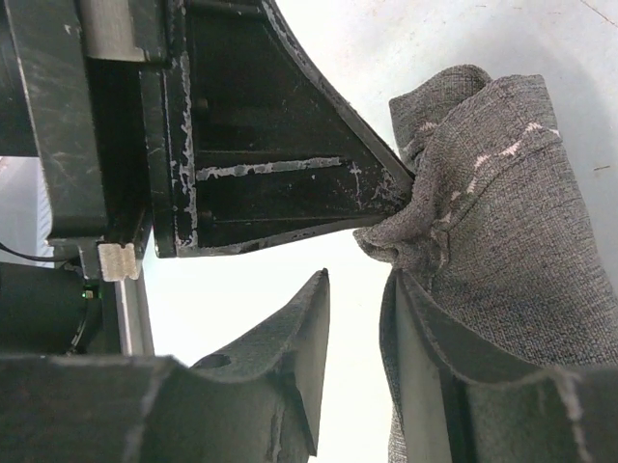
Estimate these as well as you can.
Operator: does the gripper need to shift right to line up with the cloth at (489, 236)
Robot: yes
